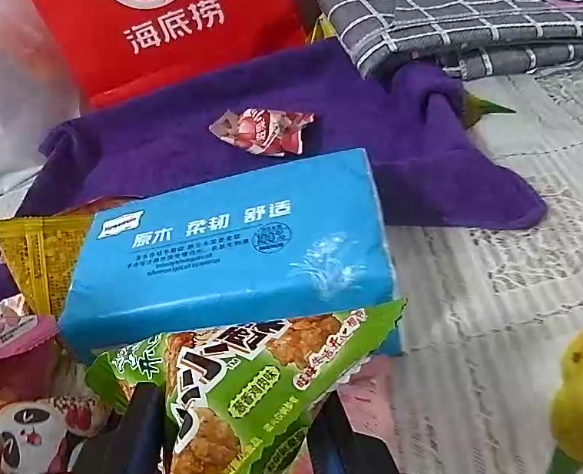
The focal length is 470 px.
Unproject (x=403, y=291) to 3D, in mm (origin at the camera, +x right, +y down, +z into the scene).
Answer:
(57, 27, 234)

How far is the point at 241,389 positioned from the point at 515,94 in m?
0.335

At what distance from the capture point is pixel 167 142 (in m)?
0.407

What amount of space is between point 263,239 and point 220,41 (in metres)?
0.285

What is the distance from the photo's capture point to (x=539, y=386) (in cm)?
17.6

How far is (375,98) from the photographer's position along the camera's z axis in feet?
1.189

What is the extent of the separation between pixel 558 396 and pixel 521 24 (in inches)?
11.28

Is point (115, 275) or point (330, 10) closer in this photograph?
point (115, 275)

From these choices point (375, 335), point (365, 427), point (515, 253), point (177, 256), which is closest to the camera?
point (375, 335)

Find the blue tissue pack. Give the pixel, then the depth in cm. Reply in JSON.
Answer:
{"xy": [226, 244], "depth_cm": 20.1}

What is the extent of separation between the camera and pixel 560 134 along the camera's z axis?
288mm

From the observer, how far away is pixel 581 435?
0.504 feet

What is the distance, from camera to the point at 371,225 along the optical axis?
19.0 centimetres

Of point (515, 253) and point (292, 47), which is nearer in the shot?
point (515, 253)

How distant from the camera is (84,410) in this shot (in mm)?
192

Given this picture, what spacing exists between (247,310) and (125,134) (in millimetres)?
314

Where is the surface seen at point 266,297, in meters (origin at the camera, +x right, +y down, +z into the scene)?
(-0.010, 0.024, 0.183)

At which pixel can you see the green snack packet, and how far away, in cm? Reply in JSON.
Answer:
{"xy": [250, 405], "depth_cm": 8.9}

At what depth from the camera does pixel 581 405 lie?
0.533 feet
